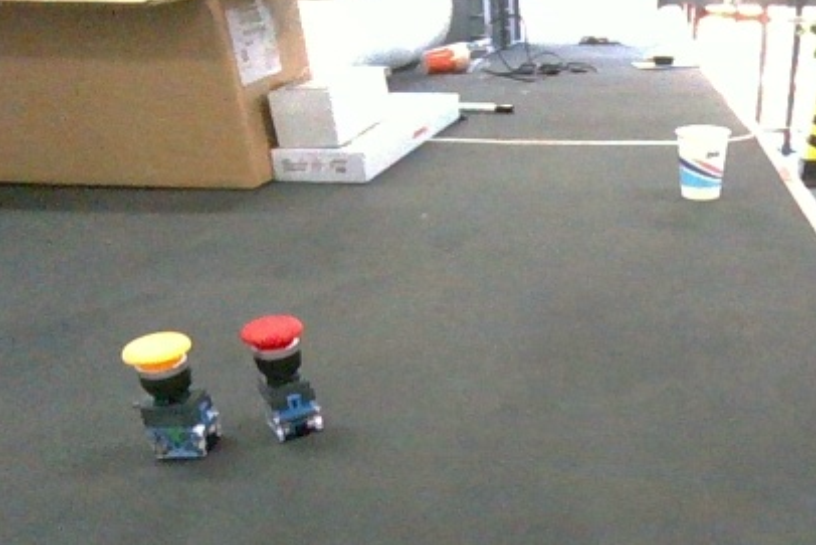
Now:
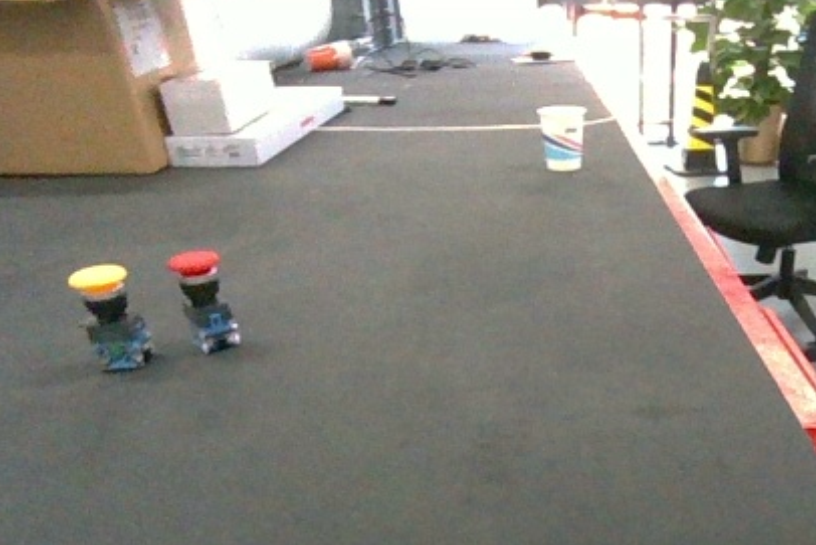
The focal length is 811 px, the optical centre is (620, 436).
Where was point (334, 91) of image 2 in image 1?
[450, 98]
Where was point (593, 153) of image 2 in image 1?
[734, 180]
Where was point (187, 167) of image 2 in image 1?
[291, 183]
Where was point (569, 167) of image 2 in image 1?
[708, 196]
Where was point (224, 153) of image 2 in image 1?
[330, 168]
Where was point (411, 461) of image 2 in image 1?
out of view
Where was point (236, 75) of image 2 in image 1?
[348, 82]
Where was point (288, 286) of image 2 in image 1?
[386, 344]
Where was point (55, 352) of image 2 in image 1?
[110, 429]
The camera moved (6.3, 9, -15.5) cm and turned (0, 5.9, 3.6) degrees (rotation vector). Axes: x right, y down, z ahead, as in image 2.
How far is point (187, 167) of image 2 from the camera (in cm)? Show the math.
In image 1: (291, 183)
Lens distortion: small
Corrected for the turn = (291, 183) rotated by (0, -5.9, -3.6) degrees = (173, 195)
Shift in y = 195 - 167 = 28 px
Pixels from centre = 195 - 436 = -241 px
Depth = (focal length * move down - pixels from centre * move ahead) / shift = (811 * 9 - (-241) * (-15.5)) / 28 = (7299 - 3735.5) / 28 = 3563.5 / 28 = 127.3 cm
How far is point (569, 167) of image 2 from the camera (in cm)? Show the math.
In image 1: (708, 196)
Lens distortion: small
Corrected for the turn = (708, 196) rotated by (0, -5.9, -3.6) degrees = (609, 195)
Shift in x = 609 - 569 = 40 px
Pixels from centre = 609 - 620 = -11 px
Depth = (focal length * move right - pixels from centre * move ahead) / shift = (811 * 6.3 - (-11) * (-15.5)) / 40 = (5109.3 - 170.5) / 40 = 4938.8 / 40 = 123.5 cm
